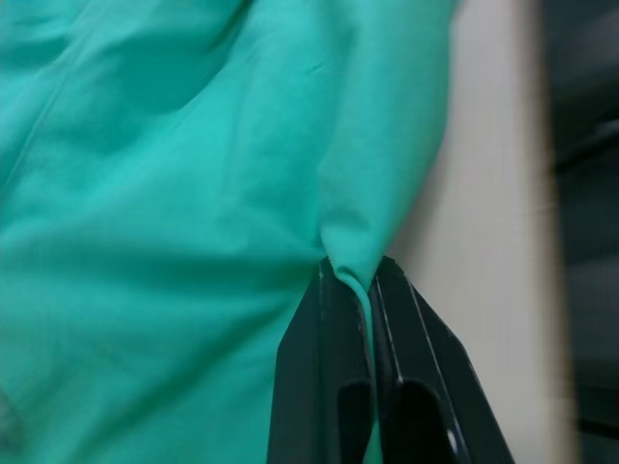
### please estimate depth for the surface at x=106, y=403
Give it in millimetres.
91 mm

### please estimate depth for the surface at x=97, y=162
Give it in millimetres.
114 mm

### please estimate depth for the surface at x=122, y=440
Give it in millimetres.
90 mm

### please estimate depth for the surface at x=395, y=133
Give it in millimetres.
88 mm

